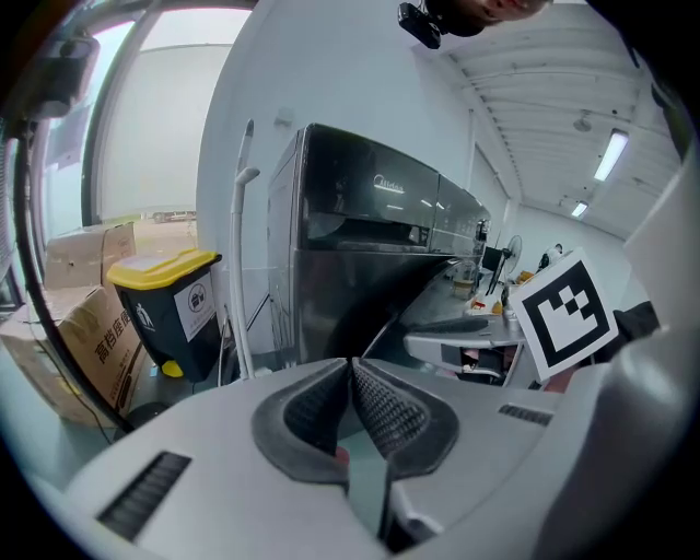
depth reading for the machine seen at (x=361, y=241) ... 203 mm
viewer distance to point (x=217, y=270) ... 701 mm
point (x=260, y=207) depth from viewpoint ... 758 mm
